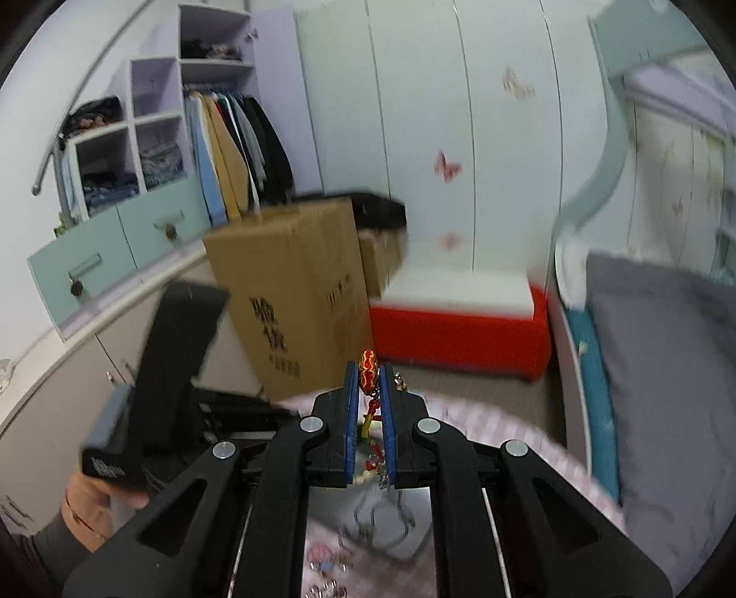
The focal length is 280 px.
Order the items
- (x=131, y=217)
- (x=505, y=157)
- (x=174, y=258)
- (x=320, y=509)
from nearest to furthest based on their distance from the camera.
(x=320, y=509), (x=131, y=217), (x=174, y=258), (x=505, y=157)

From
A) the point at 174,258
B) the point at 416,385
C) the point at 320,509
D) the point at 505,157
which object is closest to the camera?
the point at 320,509

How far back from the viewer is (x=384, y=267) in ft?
3.943

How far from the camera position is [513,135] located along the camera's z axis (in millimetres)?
907

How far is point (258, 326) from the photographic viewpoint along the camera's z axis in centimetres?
96.5

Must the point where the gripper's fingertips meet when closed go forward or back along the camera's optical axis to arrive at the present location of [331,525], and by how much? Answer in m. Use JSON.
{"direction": "forward", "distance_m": 0.072}

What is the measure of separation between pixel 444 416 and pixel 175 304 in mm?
294

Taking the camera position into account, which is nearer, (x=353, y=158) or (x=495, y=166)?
(x=495, y=166)

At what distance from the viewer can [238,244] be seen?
2.555ft

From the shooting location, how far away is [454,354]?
1132 mm

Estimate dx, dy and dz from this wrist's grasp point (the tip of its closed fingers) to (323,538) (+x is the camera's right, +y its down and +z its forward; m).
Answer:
(-0.042, 0.185, 0.064)

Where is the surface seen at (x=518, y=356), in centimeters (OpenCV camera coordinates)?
(60.8, 22.8, 101.9)

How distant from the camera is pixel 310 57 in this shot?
98.8 cm

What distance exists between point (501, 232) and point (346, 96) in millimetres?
939

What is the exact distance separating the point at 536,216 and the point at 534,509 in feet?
4.225

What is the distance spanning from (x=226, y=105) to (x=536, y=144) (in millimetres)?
1308

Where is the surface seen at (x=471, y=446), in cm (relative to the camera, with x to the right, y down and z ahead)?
(3.0, 4.2, 7.0)

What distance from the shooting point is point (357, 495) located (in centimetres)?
22.6

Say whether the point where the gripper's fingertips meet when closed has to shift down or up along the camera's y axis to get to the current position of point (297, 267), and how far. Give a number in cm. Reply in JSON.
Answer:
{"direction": "up", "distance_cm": 12.2}

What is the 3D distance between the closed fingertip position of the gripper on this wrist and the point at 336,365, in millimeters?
836

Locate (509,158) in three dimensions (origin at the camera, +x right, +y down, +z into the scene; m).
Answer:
(0.588, -0.585, 0.967)

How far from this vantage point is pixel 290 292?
80.4cm

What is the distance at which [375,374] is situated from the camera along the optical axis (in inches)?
4.70

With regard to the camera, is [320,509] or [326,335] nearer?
[320,509]

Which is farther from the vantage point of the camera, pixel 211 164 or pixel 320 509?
pixel 211 164

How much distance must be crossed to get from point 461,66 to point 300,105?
75.5 centimetres

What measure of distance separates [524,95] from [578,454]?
1247mm
